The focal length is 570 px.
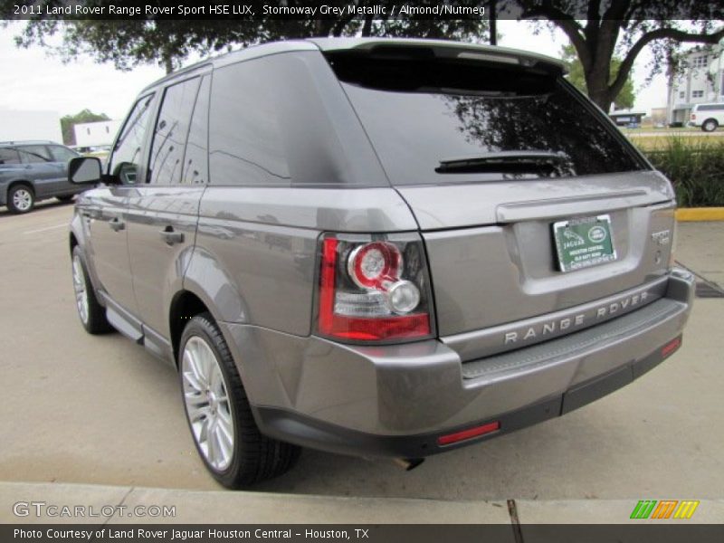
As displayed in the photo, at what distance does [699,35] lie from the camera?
1072cm

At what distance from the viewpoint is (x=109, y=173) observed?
402 centimetres

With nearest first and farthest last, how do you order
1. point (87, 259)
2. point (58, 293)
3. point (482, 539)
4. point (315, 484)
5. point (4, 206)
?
1. point (482, 539)
2. point (315, 484)
3. point (87, 259)
4. point (58, 293)
5. point (4, 206)

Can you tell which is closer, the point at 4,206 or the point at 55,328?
the point at 55,328

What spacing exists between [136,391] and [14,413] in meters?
0.68

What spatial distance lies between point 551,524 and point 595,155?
5.06ft

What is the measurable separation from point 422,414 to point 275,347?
1.85 ft

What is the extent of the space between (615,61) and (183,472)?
4164 centimetres

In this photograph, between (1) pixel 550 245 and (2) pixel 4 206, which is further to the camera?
(2) pixel 4 206

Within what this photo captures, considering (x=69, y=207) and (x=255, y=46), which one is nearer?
(x=255, y=46)

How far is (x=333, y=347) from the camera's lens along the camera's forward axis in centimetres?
178

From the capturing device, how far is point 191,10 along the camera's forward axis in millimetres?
10891

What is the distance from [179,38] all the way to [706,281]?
11528 millimetres

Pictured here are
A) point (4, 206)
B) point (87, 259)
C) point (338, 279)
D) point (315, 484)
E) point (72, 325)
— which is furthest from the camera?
point (4, 206)

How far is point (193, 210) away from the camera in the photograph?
247 cm

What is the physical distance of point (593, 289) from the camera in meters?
2.17

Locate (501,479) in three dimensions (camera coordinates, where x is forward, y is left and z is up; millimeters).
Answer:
(2578, -636, -945)

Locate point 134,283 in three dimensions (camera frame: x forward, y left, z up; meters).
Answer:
(3.24, 1.30, -0.07)

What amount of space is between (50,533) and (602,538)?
7.01 ft

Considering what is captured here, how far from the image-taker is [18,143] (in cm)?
1457

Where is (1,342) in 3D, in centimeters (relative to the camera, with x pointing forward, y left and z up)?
(470, 299, -59)

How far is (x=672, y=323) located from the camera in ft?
7.93

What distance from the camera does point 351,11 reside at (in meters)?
12.1
